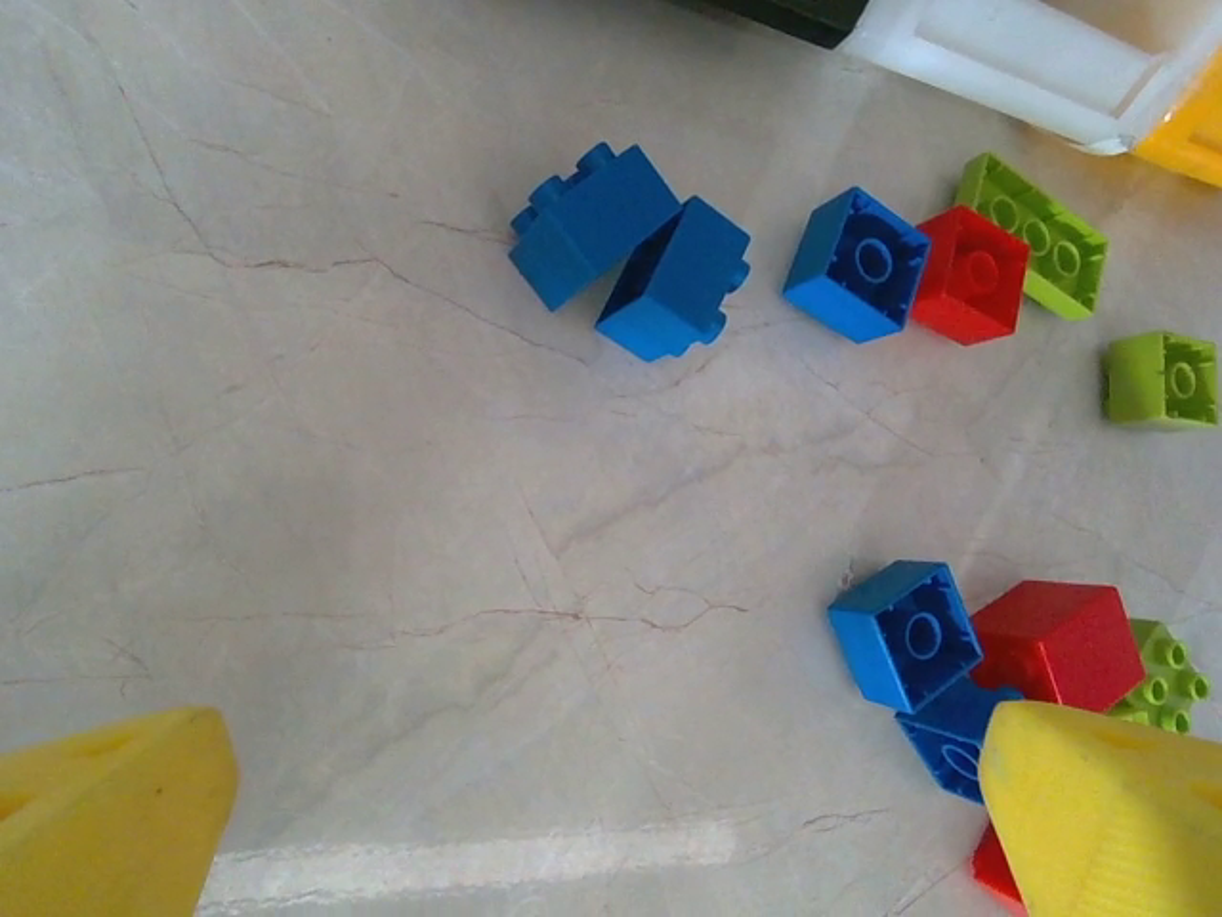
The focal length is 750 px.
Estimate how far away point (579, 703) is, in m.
0.194
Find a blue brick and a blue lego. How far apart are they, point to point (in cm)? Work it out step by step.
Blue brick: pixel (902, 625), depth ~ 21.0 cm
Blue lego: pixel (860, 262), depth ~ 22.3 cm
Gap in the image plane ~ 10.6 cm
Depth gap = 22.3 - 21.0 = 1.3 cm
Distance = sqrt(gap in the image plane**2 + depth gap**2) = sqrt(10.6**2 + 1.3**2) = 10.7 cm
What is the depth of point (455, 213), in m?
0.192
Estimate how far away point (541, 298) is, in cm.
19.8
